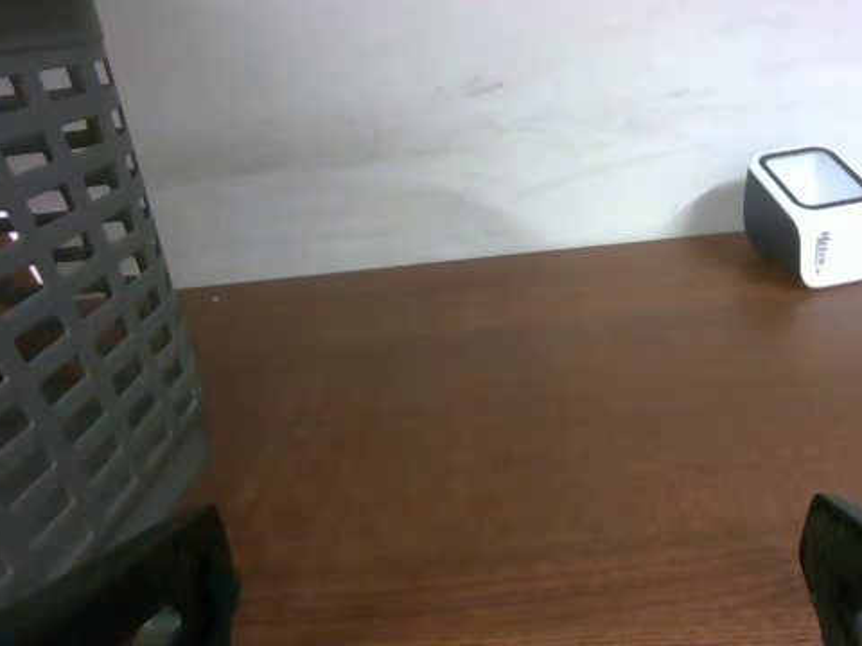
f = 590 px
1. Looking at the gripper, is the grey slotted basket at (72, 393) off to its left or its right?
left
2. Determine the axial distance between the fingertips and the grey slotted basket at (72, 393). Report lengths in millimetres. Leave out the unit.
155
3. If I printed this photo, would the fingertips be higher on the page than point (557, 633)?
yes
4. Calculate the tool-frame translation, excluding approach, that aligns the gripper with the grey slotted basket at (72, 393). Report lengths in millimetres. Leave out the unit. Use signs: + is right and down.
(-207, 74)
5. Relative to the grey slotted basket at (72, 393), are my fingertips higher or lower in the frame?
lower
